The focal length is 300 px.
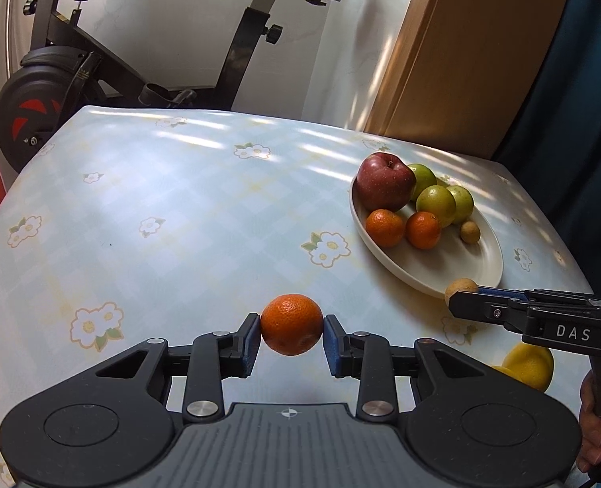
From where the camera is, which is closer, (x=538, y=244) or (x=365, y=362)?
(x=365, y=362)

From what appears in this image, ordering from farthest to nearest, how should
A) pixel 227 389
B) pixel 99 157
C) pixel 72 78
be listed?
pixel 72 78 → pixel 99 157 → pixel 227 389

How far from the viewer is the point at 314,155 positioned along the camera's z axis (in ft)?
1.228

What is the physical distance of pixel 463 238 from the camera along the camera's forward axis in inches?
12.45

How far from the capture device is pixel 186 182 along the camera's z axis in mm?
291

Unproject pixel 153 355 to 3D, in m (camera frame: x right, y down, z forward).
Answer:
(-0.046, 0.035, 0.080)

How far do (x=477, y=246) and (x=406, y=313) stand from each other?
0.516 ft

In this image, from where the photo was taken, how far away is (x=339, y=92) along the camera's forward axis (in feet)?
2.373

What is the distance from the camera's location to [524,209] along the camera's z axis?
17.74 inches

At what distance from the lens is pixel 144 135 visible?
33.3 centimetres

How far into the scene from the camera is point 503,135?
53.5cm

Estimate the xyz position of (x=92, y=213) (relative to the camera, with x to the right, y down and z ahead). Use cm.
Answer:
(-20.0, -3.0, 23.5)

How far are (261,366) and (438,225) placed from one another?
0.700 feet

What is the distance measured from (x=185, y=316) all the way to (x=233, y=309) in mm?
36

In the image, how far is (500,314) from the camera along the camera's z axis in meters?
0.152

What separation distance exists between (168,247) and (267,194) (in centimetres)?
11.7

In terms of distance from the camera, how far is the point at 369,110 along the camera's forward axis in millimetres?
570

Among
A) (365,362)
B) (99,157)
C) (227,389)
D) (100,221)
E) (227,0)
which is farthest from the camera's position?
(227,0)

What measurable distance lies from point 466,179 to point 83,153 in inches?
23.05

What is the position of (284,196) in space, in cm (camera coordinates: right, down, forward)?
(-1.6, -4.9, 30.6)

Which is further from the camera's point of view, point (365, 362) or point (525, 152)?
point (525, 152)

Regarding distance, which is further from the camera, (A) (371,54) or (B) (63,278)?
(A) (371,54)

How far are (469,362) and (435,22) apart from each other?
50.5cm
